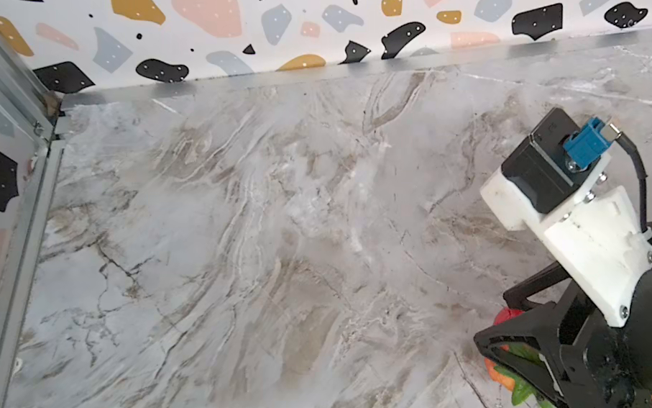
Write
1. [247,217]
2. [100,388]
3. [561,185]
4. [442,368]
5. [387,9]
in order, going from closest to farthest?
1. [561,185]
2. [442,368]
3. [100,388]
4. [247,217]
5. [387,9]

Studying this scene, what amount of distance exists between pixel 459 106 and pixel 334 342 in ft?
0.823

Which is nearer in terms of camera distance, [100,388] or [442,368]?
[442,368]

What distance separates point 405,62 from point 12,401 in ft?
1.441

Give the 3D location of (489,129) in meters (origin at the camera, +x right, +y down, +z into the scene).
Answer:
(0.157, -0.065, 0.449)

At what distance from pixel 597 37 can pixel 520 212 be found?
409 millimetres

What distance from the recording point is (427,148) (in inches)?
17.68

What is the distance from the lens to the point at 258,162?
474 millimetres

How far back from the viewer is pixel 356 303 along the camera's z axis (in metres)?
0.376

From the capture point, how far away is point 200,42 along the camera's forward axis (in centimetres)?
54.4

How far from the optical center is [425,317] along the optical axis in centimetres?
35.8

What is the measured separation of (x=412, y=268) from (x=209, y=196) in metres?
0.193

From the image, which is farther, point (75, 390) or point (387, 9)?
point (387, 9)

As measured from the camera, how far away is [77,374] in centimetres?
38.8

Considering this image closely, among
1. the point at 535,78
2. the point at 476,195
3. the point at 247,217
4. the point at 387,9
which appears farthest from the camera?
the point at 387,9

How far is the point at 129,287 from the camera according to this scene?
1.389 feet

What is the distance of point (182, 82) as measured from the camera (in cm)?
57.3

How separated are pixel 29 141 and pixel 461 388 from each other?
50.3 cm

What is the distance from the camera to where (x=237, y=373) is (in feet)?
1.194

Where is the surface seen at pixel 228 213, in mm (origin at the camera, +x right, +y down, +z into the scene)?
(-80, 11, 447)

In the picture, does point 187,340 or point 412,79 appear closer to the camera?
point 187,340

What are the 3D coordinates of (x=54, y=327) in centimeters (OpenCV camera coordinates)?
(-20.2, 9.2, 41.4)

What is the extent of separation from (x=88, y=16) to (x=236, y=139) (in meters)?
0.168
